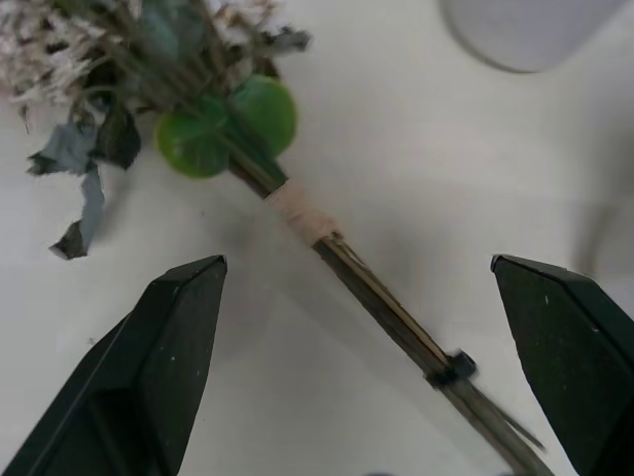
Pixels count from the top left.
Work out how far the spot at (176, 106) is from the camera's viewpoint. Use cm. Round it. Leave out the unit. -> 14
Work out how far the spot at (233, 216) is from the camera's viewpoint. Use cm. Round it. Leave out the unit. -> 16
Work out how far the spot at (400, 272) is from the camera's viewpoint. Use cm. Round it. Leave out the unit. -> 16
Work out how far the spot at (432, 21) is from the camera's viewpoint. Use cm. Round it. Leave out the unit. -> 20
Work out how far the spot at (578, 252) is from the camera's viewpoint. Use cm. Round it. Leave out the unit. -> 18
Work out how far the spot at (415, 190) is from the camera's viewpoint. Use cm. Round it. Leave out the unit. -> 17
